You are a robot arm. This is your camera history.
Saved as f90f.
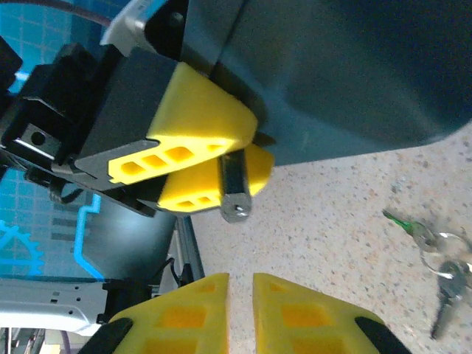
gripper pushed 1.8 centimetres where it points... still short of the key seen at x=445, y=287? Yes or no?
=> yes
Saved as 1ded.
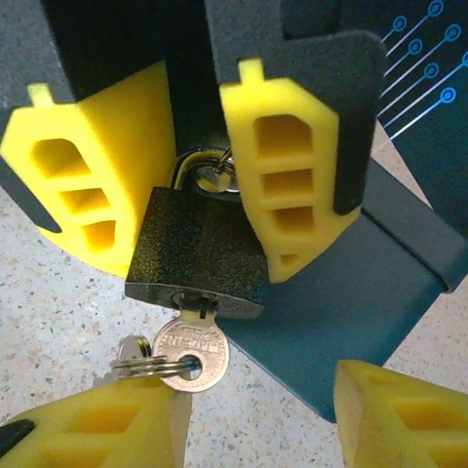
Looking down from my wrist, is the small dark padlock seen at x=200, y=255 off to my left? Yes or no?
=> yes
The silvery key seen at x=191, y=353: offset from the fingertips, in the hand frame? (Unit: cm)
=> 1.5 centimetres to the left, 1.7 centimetres up, 0.9 centimetres back
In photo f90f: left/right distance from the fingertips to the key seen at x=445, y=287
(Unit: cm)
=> 9.6 centimetres to the right
